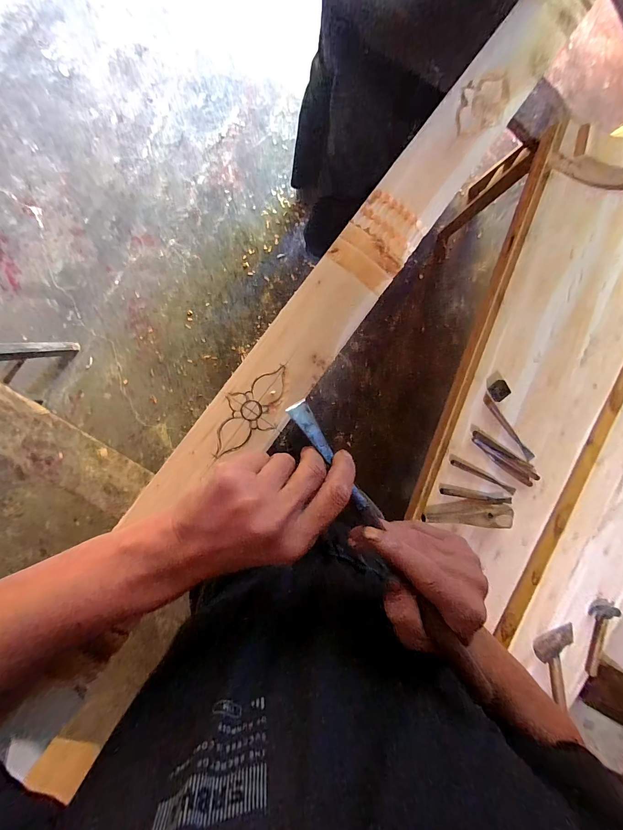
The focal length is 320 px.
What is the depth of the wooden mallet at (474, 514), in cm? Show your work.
Edges: (426, 510), (513, 516)
Physical size ≈ 26.0 cm
Apparent size = √((513 - 426)² + (516 - 510)²) = 87 px
Distance from the camera = focal length × physical size / apparent size = 320 × 26.0 / 87 = 95.6 cm
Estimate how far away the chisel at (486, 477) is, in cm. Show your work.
Edges: (449, 458), (515, 491)
Physical size ≈ 22.2 cm
Apparent size = √((515 - 449)² + (491 - 458)²) = 74 px
Distance from the camera = focal length × physical size / apparent size = 320 × 22.2 / 74 = 96.0 cm
